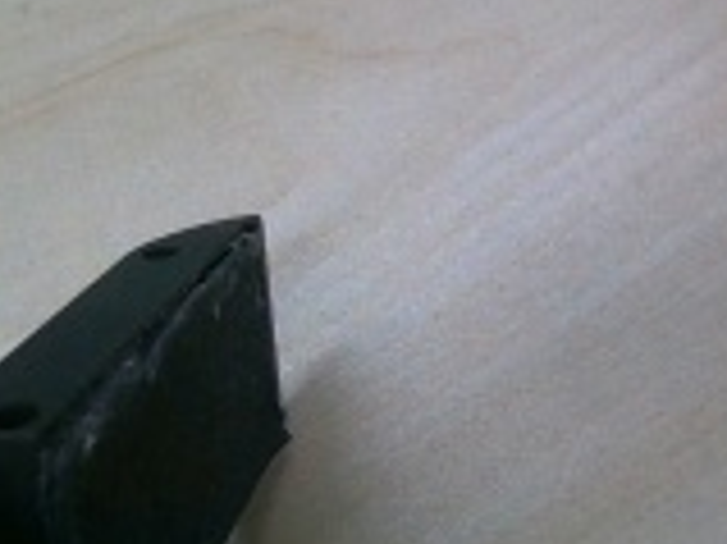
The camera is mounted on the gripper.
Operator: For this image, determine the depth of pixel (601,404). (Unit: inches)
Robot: 4.1 inches.
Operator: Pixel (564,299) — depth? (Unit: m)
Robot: 0.111 meters.
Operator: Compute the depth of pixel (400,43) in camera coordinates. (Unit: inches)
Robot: 5.2 inches.
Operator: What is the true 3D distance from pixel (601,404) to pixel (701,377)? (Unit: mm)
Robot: 11 millimeters.
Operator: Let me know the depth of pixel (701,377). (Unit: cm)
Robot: 10.4 centimeters.
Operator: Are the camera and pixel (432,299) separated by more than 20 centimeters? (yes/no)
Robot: No.
